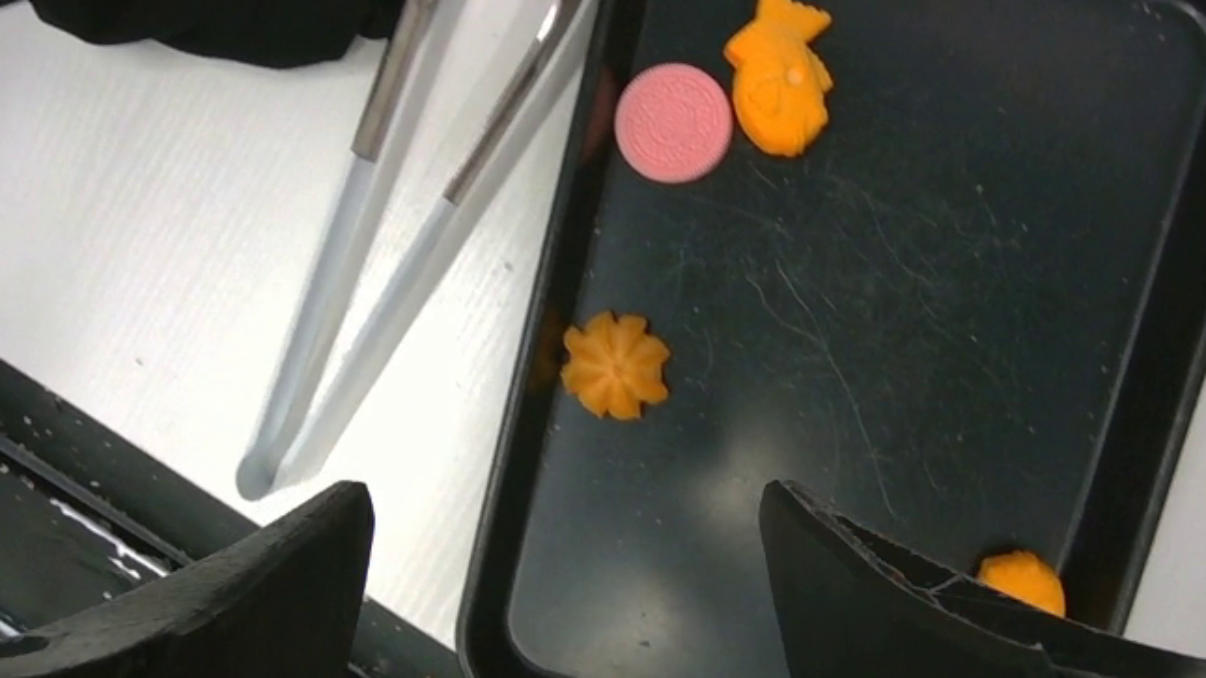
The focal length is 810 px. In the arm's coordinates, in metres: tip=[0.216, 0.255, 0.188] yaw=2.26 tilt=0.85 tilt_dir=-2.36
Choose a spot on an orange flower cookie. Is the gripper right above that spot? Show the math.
Orange flower cookie: at (615, 365)
Going straight down, the gripper lands at: (615, 426)
Gap right in the picture ≈ 0.000 m
Gap up in the picture ≈ 0.025 m
Picture right, in the arm's axes = (cos(yaw), sin(yaw)) = (cos(2.26), sin(2.26)) = (-0.636, 0.772)
Picture up, in the arm's axes = (-sin(yaw), cos(yaw)) = (-0.772, -0.636)
Move = gap right × picture right + gap up × picture up = 0.000 × (-0.636, 0.772) + 0.025 × (-0.772, -0.636) = (-0.019, -0.016) m
Goal = tip + move = (0.216, 0.255) + (-0.019, -0.016) = (0.197, 0.239) m
Length of the move = √((-0.019)² + (-0.016)²) = 0.025 m
Lined up (within 0.02 m)? 0.025 ≥ 0.02, so no
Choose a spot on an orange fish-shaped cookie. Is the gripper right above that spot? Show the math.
Orange fish-shaped cookie: at (779, 70)
Going straight down, the gripper lands at: (615, 426)
Gap right in the picture ≈ 0.061 m
Gap up in the picture ≈ 0.134 m
Picture right, in the arm's axes = (cos(yaw), sin(yaw)) = (cos(2.26), sin(2.26)) = (-0.636, 0.772)
Picture up, in the arm's axes = (-sin(yaw), cos(yaw)) = (-0.772, -0.636)
Move = gap right × picture right + gap up × picture up = 0.061 × (-0.636, 0.772) + 0.134 × (-0.772, -0.636) = (-0.142, -0.038) m
Goal = tip + move = (0.216, 0.255) + (-0.142, -0.038) = (0.074, 0.217) m
Length of the move = √((-0.142)² + (-0.038)²) = 0.147 m
Lined up (within 0.02 m)? 0.147 ≥ 0.02, so no
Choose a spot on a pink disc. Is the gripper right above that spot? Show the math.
Pink disc: at (674, 122)
Going straight down, the gripper lands at: (615, 426)
Gap right in the picture ≈ 0.023 m
Gap up in the picture ≈ 0.119 m
Picture right, in the arm's axes = (cos(yaw), sin(yaw)) = (cos(2.26), sin(2.26)) = (-0.636, 0.772)
Picture up, in the arm's axes = (-sin(yaw), cos(yaw)) = (-0.772, -0.636)
Move = gap right × picture right + gap up × picture up = 0.023 × (-0.636, 0.772) + 0.119 × (-0.772, -0.636) = (-0.106, -0.058) m
Goal = tip + move = (0.216, 0.255) + (-0.106, -0.058) = (0.110, 0.197) m
Length of the move = √((-0.106)² + (-0.058)²) = 0.121 m
Lined up (within 0.02 m)? 0.121 ≥ 0.02, so no
